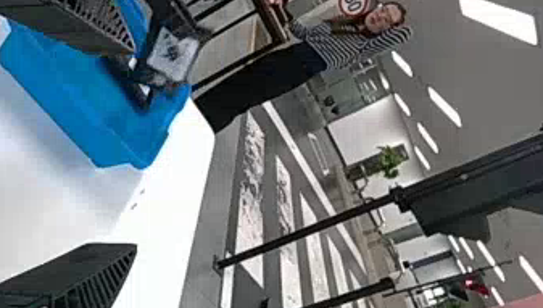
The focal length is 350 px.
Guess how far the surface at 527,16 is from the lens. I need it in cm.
291.2 cm

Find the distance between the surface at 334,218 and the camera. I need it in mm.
1970 mm

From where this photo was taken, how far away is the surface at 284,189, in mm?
4236 mm

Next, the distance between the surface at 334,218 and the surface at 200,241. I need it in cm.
82.5 cm

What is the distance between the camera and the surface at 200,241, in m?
2.150 m

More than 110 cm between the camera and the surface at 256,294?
yes

